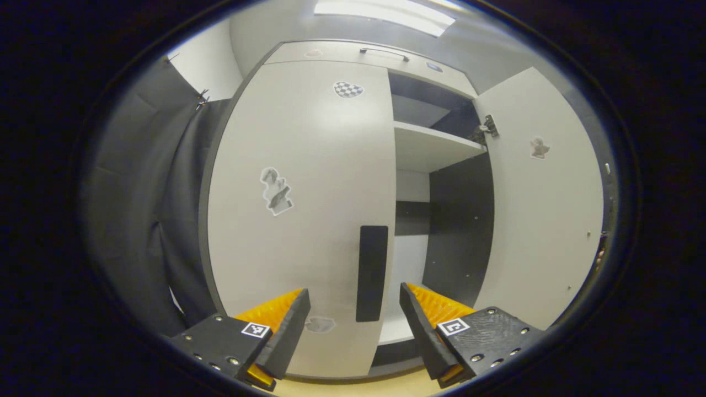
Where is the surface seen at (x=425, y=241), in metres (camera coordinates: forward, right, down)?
(0.281, 0.127, 0.080)

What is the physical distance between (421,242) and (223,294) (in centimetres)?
29.0

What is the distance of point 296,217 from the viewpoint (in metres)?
0.11

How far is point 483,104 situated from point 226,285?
0.32 metres

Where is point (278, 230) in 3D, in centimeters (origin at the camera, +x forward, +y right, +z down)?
(10.3, -4.7, 2.1)

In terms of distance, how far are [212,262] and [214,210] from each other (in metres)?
0.04

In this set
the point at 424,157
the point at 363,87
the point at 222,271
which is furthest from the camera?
the point at 424,157

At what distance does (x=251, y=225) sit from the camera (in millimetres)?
99

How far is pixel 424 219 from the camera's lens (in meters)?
0.28

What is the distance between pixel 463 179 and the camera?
198 mm

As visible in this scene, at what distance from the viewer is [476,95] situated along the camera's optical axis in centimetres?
14.6

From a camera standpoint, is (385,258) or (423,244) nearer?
(385,258)

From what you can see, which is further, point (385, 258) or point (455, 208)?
point (455, 208)

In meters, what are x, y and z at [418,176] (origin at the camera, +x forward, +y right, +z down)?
(0.279, 0.110, -0.047)

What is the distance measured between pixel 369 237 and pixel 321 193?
0.04 meters

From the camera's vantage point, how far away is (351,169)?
11.6cm

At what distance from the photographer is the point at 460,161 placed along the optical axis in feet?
0.66

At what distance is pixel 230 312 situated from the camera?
0.09 m

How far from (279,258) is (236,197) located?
0.05 meters

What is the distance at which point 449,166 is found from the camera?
0.745 ft

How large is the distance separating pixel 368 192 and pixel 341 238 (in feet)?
0.13

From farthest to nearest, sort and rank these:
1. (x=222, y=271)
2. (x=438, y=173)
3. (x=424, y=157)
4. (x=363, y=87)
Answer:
(x=438, y=173) > (x=424, y=157) > (x=363, y=87) > (x=222, y=271)

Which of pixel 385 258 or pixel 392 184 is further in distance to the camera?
pixel 392 184
